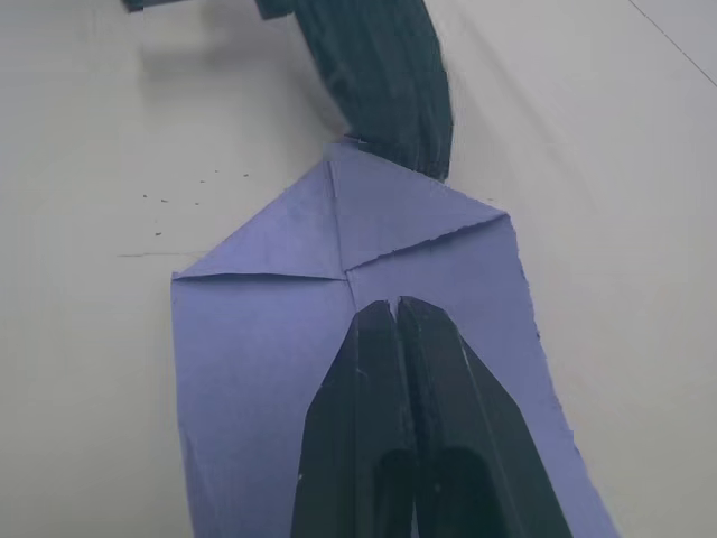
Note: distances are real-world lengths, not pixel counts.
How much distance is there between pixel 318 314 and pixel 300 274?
12 millimetres

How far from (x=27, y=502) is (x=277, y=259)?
0.068 metres

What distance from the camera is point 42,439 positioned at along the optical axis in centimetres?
8.0

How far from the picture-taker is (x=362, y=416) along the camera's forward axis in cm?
6.1

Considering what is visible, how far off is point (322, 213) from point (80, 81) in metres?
0.081

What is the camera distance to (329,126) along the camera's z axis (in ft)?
0.469

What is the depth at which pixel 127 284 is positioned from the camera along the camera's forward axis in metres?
0.098

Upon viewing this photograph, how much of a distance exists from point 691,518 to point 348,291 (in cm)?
10.2

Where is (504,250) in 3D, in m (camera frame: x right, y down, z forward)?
(0.040, -0.004, 0.119)

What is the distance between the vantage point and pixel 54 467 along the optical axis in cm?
7.8

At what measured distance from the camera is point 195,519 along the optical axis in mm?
82

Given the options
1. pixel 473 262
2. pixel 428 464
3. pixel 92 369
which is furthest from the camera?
pixel 473 262

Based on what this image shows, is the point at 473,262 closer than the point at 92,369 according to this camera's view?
No

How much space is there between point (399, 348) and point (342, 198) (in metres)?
0.062

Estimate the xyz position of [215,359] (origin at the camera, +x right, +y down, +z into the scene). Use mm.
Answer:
(-32, 21, 97)

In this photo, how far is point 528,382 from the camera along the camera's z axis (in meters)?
0.102

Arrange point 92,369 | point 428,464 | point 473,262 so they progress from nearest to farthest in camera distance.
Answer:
point 428,464
point 92,369
point 473,262

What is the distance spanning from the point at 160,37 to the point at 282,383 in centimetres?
12.3

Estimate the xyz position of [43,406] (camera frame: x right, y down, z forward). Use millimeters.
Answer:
(-60, 27, 83)

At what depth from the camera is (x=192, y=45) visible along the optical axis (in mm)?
146

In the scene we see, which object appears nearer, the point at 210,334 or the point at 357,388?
the point at 357,388

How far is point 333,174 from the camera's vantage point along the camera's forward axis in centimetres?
12.9

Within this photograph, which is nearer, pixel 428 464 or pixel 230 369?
pixel 428 464
